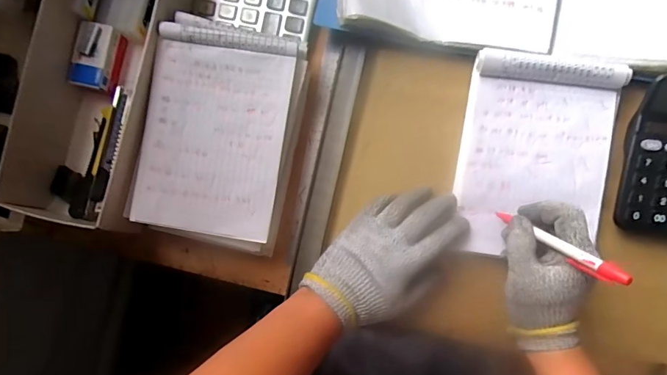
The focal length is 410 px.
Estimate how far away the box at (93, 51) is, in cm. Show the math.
Opposite edges: (100, 23), (87, 88)
True size across the line of sight ≈ 7.3 cm
Apparent size = √((100 - 87)² + (88 - 23)²) = 66 px
Depth = focal length × true size / apparent size = 410 × 7.3 / 66 = 45.3 cm
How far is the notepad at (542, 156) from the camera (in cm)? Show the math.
Opposite edges: (536, 54), (502, 255)
True size across the line of sight ≈ 20.4 cm
Apparent size = √((536 - 502)² + (255 - 54)²) = 204 px
Depth = focal length × true size / apparent size = 410 × 20.4 / 204 = 41.0 cm
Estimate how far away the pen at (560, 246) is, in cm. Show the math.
Opposite edges: (495, 214), (633, 280)
True size across the line of sight ≈ 12.7 cm
Apparent size = √((633 - 495)² + (280 - 214)²) = 153 px
Depth = focal length × true size / apparent size = 410 × 12.7 / 153 = 34.0 cm
